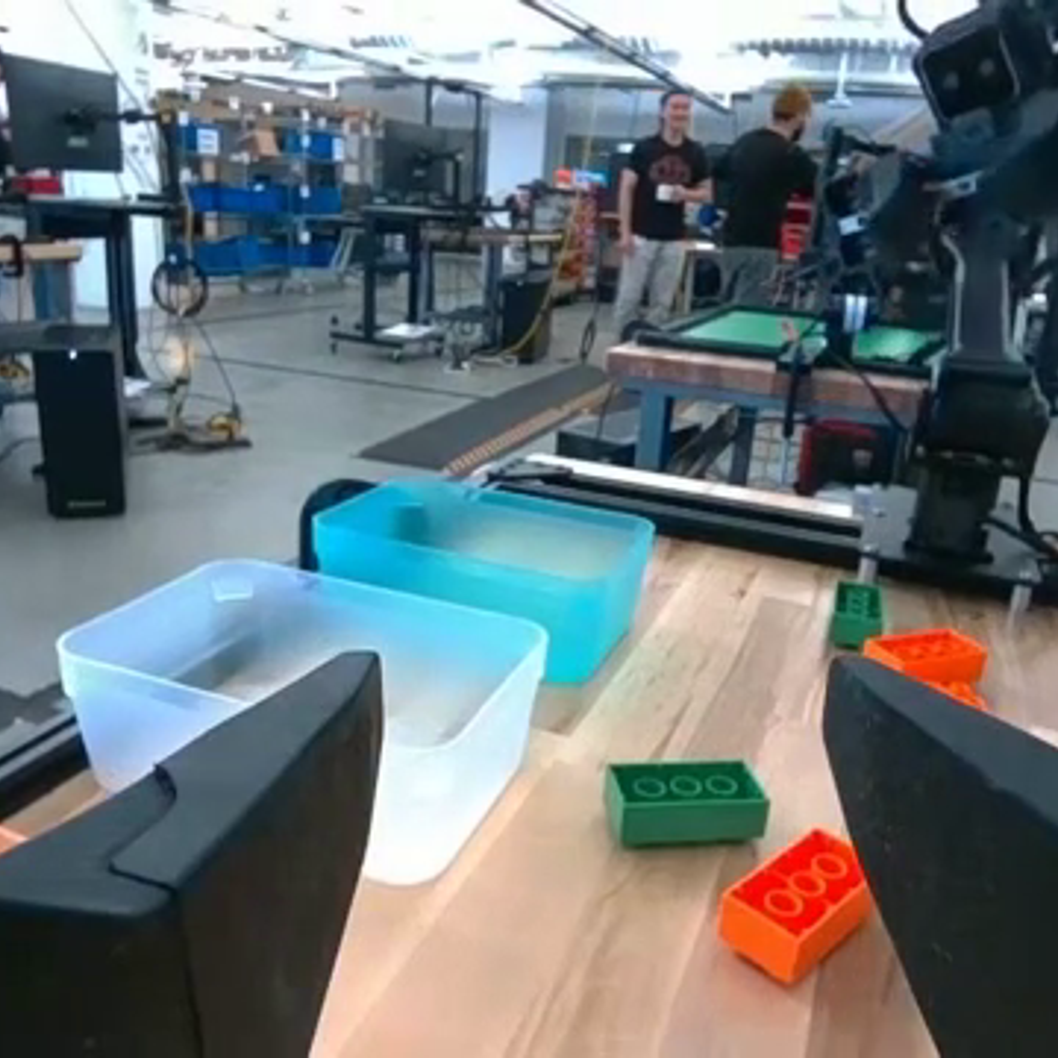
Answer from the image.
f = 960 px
The longest measurement of the green block at pixel (683,803) is around 67mm.
As for the green block at pixel (683,803) and the orange bin at pixel (794,909), the farther away is the green block.
The real-world width of the green block at pixel (683,803) is close to 33mm.
